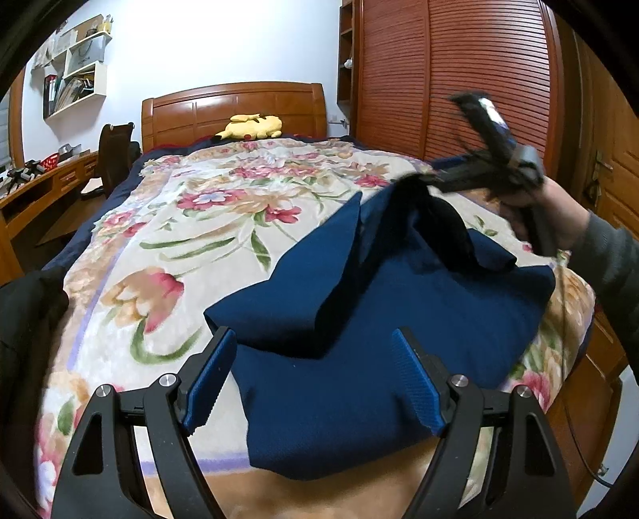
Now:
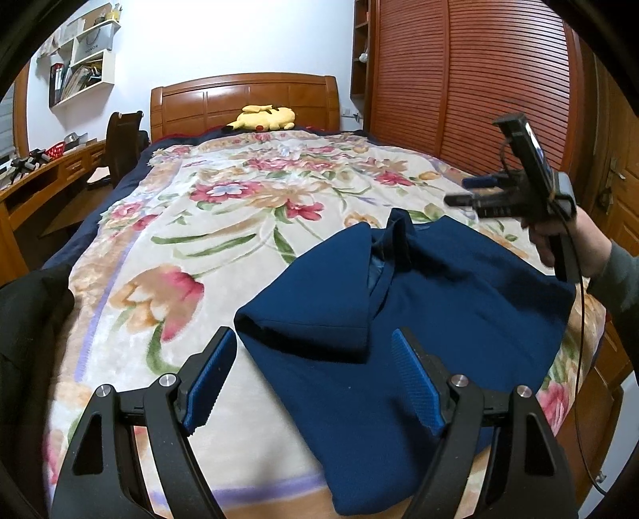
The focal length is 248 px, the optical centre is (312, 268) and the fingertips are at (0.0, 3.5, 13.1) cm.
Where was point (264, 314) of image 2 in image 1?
[241, 308]
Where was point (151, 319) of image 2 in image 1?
[136, 314]
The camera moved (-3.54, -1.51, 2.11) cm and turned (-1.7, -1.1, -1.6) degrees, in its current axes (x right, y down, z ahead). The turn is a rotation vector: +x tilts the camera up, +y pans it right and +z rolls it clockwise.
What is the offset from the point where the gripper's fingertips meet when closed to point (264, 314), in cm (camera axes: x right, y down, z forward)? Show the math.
In image 1: (241, 308)
Lens distortion: too large to triangulate
Estimated depth ~ 21.1 cm
Right of the camera ~ -4.2 cm
Down from the camera ~ 4.1 cm
From the fingertips = (right, down, depth) - fingertips = (-4.2, 4.1, 21.1) - (0.0, 3.5, 13.1) = (-4.2, 0.6, 8.0) cm
Between the fingers? no
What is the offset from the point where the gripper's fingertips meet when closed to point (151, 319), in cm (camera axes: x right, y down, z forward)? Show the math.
In image 1: (136, 314)
Lens distortion: large, but it mostly cancels out here
Corrected for the turn = (136, 314) rotated by (1.7, 1.1, 1.6) degrees = (143, 301)
Disparity in y = 301 - 319 = -18 px
Pixels from centre = 301 - 268 = 33 px
Depth = (focal length * move down - pixels from centre * move ahead) / disparity = (248 * (-1.51) - 33 * 2.11) / (-18) = (-374.48 - 69.63) / (-18) = -444.11 / (-18) = 24.7 cm
Right of the camera ~ -19.4 cm
Down from the camera ~ 6.2 cm
From the fingertips = (right, down, depth) - fingertips = (-19.4, 6.2, 24.7) - (0.0, 3.5, 13.1) = (-19.4, 2.7, 11.6) cm
Between the fingers? no
